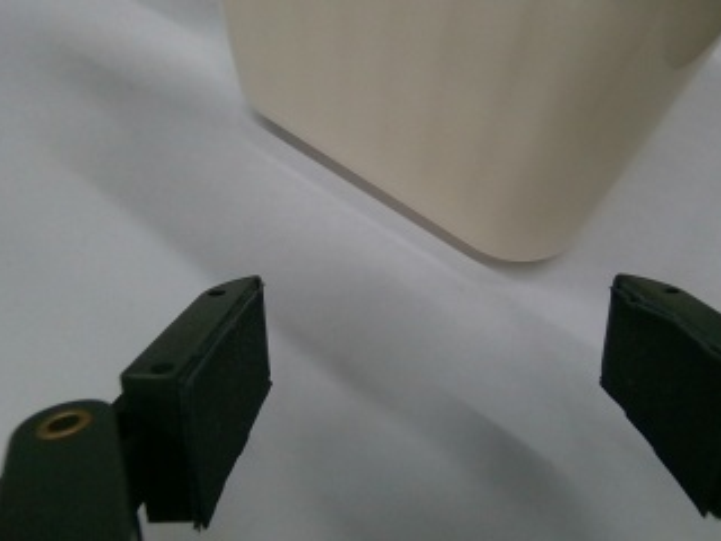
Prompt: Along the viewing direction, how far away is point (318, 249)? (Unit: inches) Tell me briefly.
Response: The estimated depth of point (318, 249) from the camera is 5.9 inches.

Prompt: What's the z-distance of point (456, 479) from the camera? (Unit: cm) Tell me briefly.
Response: The distance from the camera to point (456, 479) is 11.4 centimetres.

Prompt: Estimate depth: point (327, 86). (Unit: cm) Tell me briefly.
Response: The distance from the camera to point (327, 86) is 14.1 centimetres.

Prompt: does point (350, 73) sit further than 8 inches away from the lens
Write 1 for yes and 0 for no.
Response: 0

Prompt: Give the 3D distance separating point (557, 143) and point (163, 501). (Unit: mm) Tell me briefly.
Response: The distance separating point (557, 143) and point (163, 501) is roughly 99 millimetres.

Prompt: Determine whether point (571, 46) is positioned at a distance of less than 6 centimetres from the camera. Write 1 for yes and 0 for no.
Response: 0

